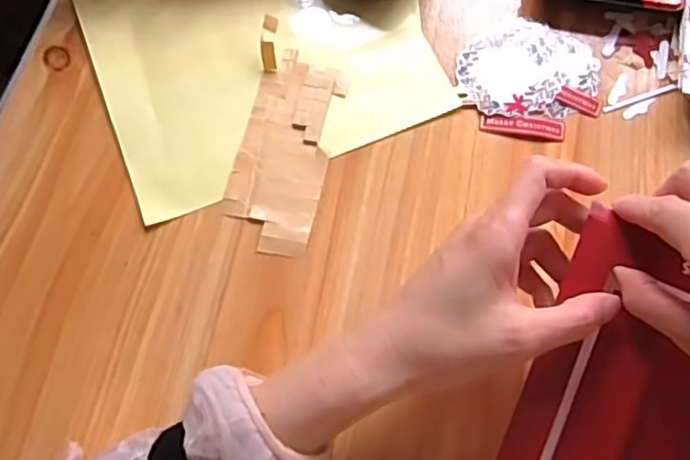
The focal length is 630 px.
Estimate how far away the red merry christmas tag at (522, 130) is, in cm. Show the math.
Edge pixels: (479, 124), (565, 131)
True span ≈ 5.9 cm
Span in the image = √((565 - 479)² + (131 - 124)²) = 86 px
Distance = focal length × true span / span in the image = 630 × 5.9 / 86 = 43.2 cm
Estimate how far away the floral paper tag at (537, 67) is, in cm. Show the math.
Edge pixels: (455, 68), (600, 67)
True span ≈ 10.4 cm
Span in the image = √((600 - 455)² + (68 - 67)²) = 145 px
Distance = focal length × true span / span in the image = 630 × 10.4 / 145 = 45.2 cm
